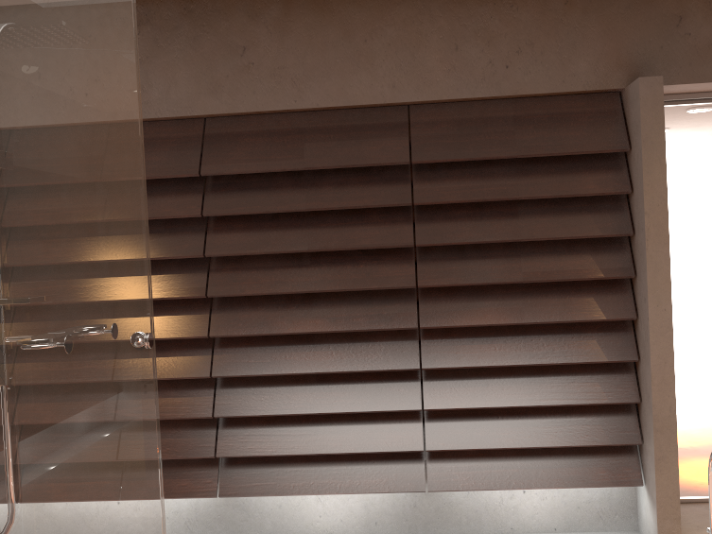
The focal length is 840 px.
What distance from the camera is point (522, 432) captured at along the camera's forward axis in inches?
151

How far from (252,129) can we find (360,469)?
1683 millimetres

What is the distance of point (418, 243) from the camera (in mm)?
3828

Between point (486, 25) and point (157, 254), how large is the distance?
1.86 meters

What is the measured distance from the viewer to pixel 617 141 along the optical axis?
3.76 metres

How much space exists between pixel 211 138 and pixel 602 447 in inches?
92.0

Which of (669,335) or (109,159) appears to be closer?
(109,159)

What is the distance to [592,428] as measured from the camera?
3821 mm

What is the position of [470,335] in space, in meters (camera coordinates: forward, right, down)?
(3.89, 0.53, 0.32)

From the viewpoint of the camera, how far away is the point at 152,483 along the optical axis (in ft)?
7.61

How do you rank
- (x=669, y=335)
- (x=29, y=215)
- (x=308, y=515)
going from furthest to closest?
(x=308, y=515), (x=669, y=335), (x=29, y=215)

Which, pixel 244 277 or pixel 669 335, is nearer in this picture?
pixel 669 335

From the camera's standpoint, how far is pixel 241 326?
393 cm

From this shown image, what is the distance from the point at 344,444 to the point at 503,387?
2.57 feet

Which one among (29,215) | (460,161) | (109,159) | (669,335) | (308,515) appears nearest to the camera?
(29,215)

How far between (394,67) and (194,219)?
1188 millimetres

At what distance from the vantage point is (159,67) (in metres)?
3.99

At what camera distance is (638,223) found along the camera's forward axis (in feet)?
12.1

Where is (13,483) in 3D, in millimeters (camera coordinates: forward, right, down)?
(1565, -637, 403)

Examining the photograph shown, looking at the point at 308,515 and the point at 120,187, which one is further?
the point at 308,515

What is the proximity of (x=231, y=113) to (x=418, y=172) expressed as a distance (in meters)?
0.93

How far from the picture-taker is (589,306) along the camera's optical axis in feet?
12.5

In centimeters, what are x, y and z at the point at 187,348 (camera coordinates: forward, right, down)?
(401, -80, 39)
